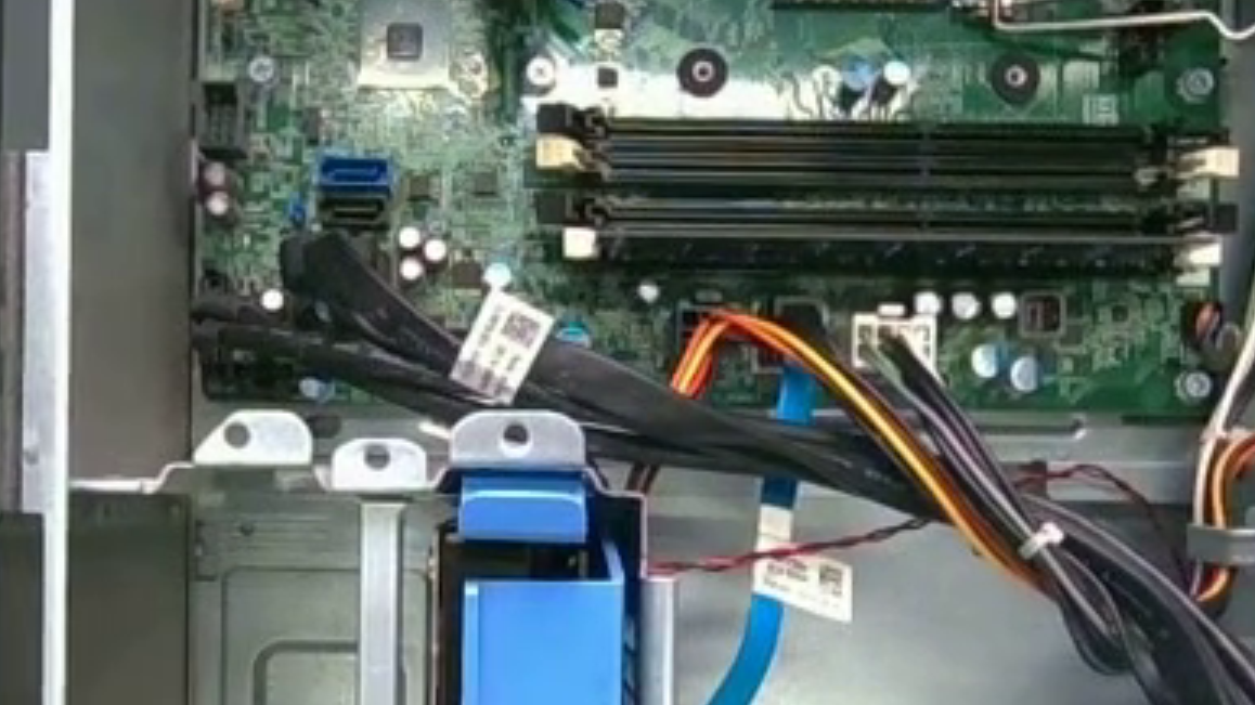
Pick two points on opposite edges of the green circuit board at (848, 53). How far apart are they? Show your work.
Physical span ≈ 24.3 cm
Edges: (206, 41), (1220, 60)
Apparent span = √((1220 - 206)² + (60 - 41)²) = 1014 px
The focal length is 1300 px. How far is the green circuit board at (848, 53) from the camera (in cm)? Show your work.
Distance from the camera = focal length · physical span / apparent span = 1300 · 24.3 / 1014 = 31.2 cm
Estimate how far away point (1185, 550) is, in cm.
30.6
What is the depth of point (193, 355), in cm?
30.4
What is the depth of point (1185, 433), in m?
0.315
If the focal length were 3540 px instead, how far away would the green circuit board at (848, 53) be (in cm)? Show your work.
Distance from the camera = focal length · physical span / apparent span = 3540 · 24.3 / 1014 = 84.8 cm
